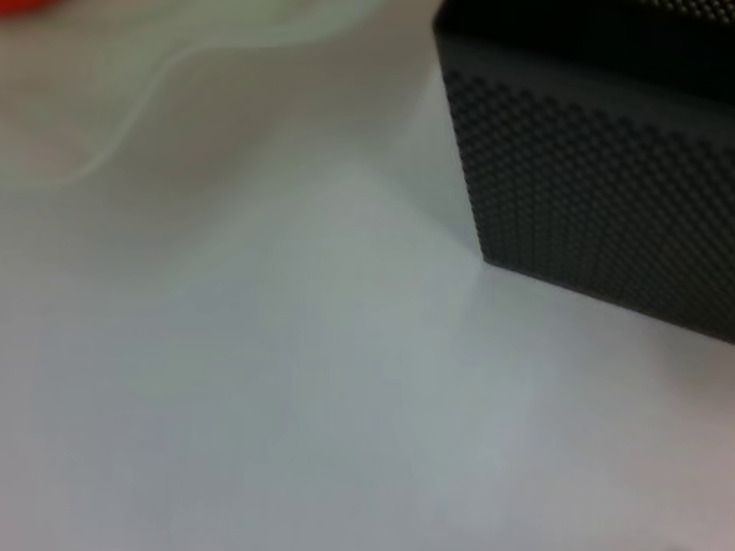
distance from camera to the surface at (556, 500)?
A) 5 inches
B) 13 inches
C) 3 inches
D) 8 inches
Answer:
D) 8 inches
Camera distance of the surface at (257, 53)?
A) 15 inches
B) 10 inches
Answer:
B) 10 inches
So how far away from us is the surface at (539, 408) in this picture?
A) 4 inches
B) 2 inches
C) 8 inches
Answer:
C) 8 inches
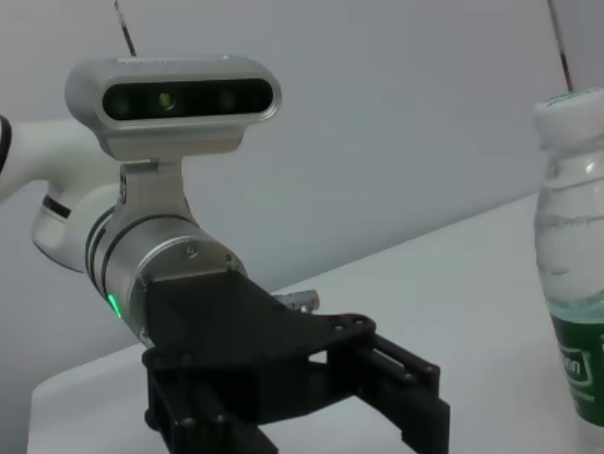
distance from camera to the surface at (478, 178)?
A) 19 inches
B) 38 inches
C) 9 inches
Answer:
B) 38 inches
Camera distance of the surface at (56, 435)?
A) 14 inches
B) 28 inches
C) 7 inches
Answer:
B) 28 inches
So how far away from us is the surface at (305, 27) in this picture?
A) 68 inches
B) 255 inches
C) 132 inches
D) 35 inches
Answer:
D) 35 inches
